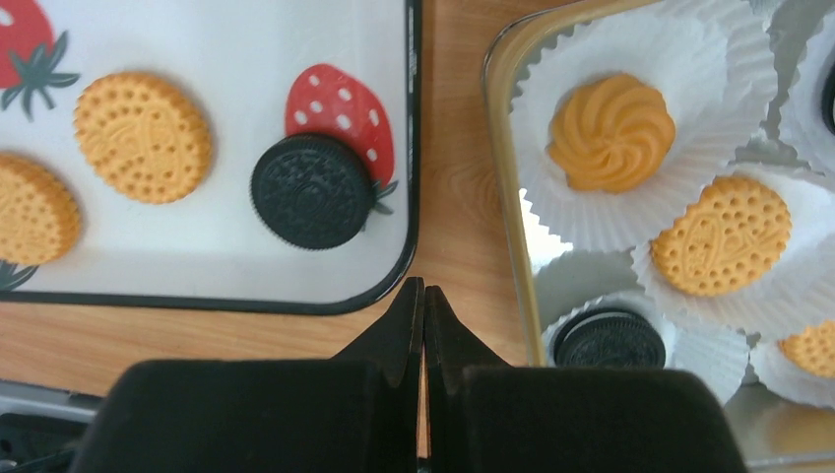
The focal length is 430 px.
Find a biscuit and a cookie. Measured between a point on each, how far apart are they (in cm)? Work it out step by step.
Biscuit: pixel (38, 209), depth ≈ 17.0 cm
Cookie: pixel (143, 137), depth ≈ 15.5 cm
Offset in the image plane ≈ 5.8 cm
Depth offset = 17.0 − 15.5 = 1.5 cm
Total distance = √(offset in the image plane² + depth offset²) = √(5.8² + 1.5²) = 6.0 cm
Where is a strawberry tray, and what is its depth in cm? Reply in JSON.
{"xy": [286, 66], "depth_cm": 15.3}
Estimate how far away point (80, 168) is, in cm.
17.4
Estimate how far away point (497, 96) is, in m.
0.144
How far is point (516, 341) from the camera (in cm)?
20.2
